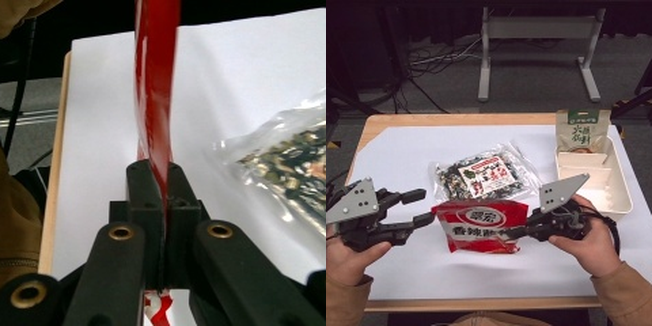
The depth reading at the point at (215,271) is 6.2 centimeters.
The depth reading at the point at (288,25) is 46.5 centimeters.
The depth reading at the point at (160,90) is 7.5 centimeters.
